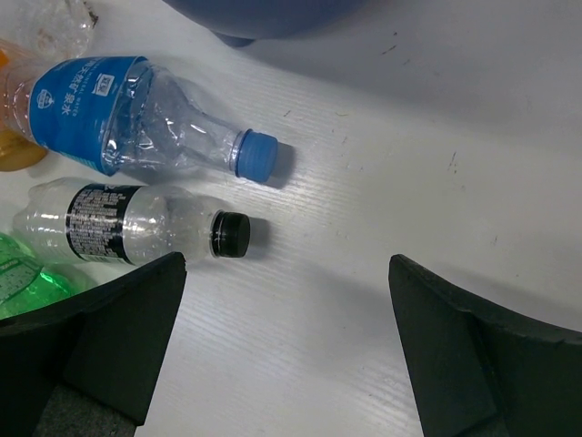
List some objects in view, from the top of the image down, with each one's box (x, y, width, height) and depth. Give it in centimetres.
1. clear plastic bag: [0, 0, 98, 61], 30.5 cm
2. orange bottle: [0, 39, 47, 132], 28.7 cm
3. plastic bottle blue label: [29, 56, 117, 119], 23.9 cm
4. clear bottle black cap: [211, 211, 40, 47], 22.7 cm
5. green plastic bottle: [0, 233, 77, 87], 25.5 cm

